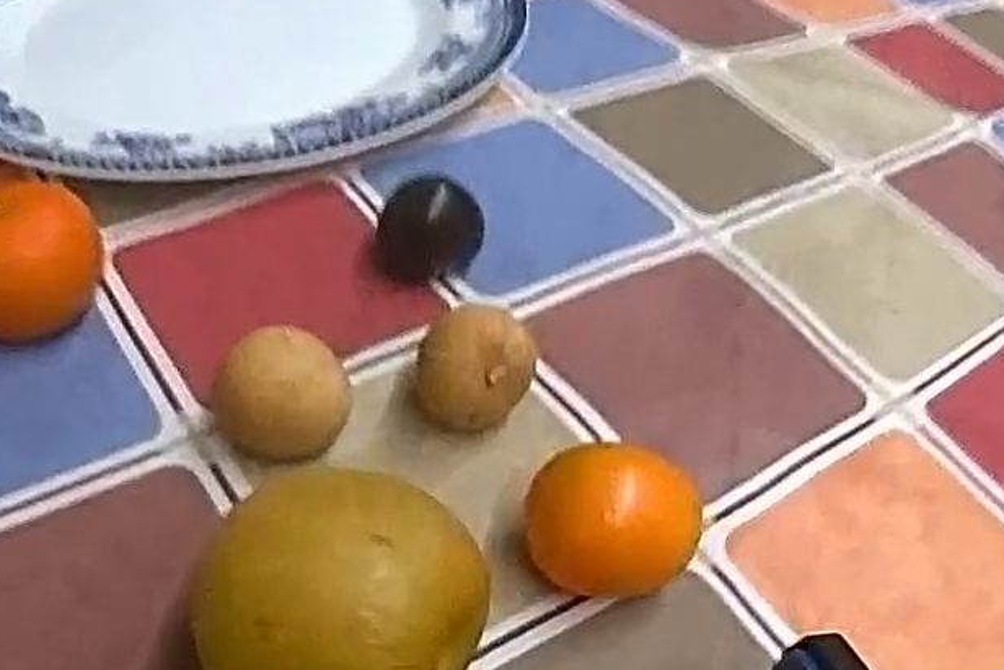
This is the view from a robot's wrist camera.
### From the camera's view, which of the two is not the rightmost: the small orange located at (610, 517) or the yellow pear?
A) the yellow pear
B) the small orange
A)

### If you numbered the small orange located at (610, 517) and the yellow pear from right to left, which would get number 1: the yellow pear or the small orange located at (610, 517)?
A) the small orange
B) the yellow pear
A)

